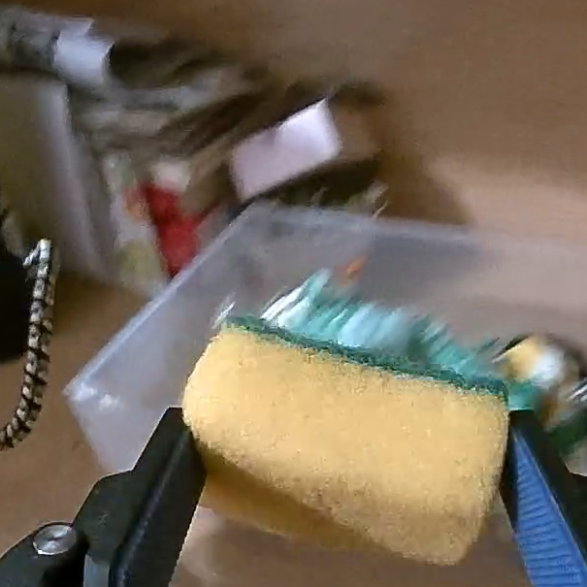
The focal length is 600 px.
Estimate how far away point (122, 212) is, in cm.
37.9
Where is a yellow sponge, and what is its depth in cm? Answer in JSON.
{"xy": [322, 446], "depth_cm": 10.3}
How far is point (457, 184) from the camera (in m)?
0.403
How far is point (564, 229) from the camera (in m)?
0.389
